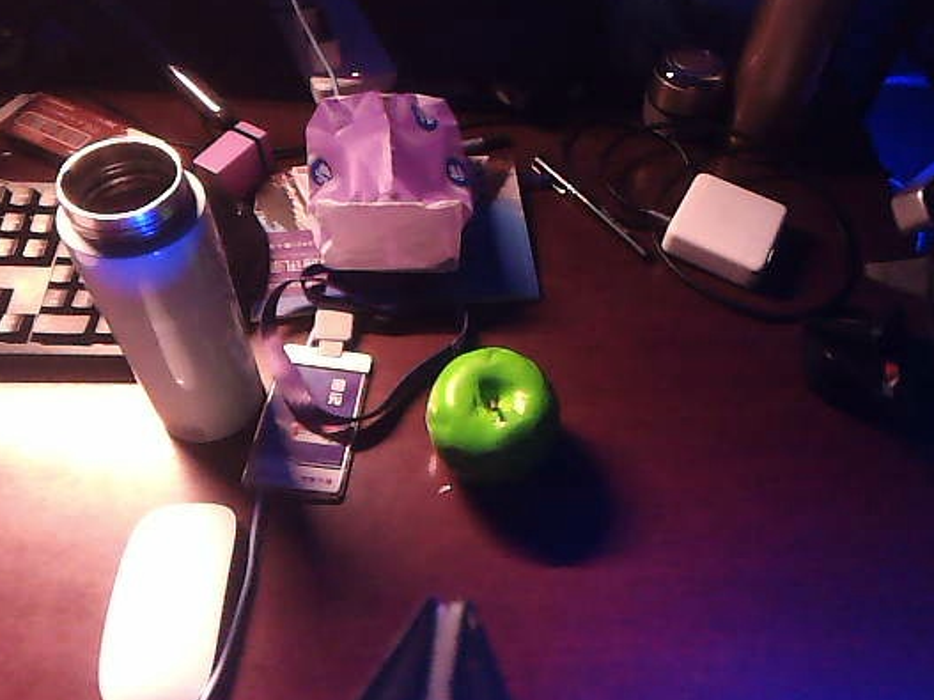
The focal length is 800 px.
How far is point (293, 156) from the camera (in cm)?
68.3
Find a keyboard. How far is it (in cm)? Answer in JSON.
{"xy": [6, 280], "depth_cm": 54.6}
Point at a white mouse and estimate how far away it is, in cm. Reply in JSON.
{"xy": [165, 605], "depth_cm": 43.6}
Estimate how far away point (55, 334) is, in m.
0.527
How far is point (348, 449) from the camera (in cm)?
51.3
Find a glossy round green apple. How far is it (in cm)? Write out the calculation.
Pixel: (495, 408)
Opposite edges: (486, 347), (496, 478)
Span in the image = √((496 - 486)² + (478 - 347)²) = 131 px
Physical span ≈ 7.8 cm
Depth = focal length · physical span / span in the image = 800 · 7.8 / 131 = 47.6 cm
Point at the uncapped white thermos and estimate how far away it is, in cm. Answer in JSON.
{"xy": [158, 291], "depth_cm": 39.7}
